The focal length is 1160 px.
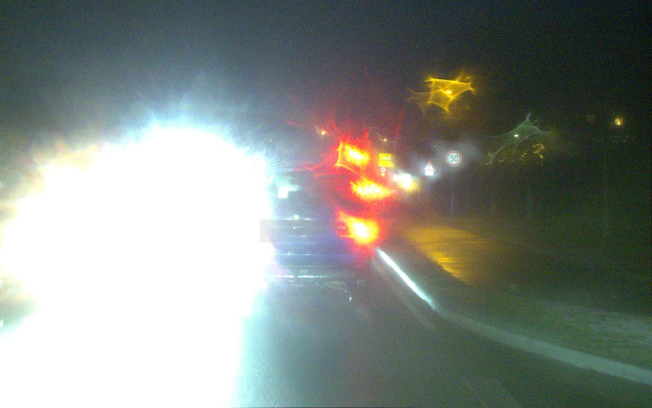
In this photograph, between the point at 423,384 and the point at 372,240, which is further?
the point at 372,240

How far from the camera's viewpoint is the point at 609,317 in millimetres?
11909

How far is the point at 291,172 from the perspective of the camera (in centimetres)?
1314

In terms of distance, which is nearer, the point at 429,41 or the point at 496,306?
the point at 496,306

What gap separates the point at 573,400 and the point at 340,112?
17.6 feet

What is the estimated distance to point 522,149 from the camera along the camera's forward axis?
146 ft

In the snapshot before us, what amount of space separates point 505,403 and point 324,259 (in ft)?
16.1

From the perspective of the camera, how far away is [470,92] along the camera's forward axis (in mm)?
44569

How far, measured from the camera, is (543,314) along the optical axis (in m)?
12.6

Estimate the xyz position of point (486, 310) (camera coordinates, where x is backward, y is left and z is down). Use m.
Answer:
(-13.18, -1.84, 1.24)

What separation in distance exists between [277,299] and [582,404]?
5.29 metres

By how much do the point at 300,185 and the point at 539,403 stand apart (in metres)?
5.34

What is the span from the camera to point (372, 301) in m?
13.0

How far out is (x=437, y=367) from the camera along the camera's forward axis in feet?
33.0

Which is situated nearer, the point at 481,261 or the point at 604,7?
the point at 604,7

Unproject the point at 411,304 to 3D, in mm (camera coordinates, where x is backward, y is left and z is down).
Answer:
(-15112, -1140, 1349)

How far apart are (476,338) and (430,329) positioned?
0.73 meters

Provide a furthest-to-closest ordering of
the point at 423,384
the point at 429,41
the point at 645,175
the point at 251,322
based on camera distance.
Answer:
the point at 429,41, the point at 645,175, the point at 251,322, the point at 423,384

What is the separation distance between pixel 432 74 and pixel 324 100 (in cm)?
3251

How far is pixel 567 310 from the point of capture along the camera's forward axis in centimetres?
1267

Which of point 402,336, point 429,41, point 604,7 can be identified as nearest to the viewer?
point 402,336

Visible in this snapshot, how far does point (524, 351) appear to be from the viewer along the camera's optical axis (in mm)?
10832

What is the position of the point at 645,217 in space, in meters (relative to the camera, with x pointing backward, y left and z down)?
(-33.76, -9.34, 0.50)
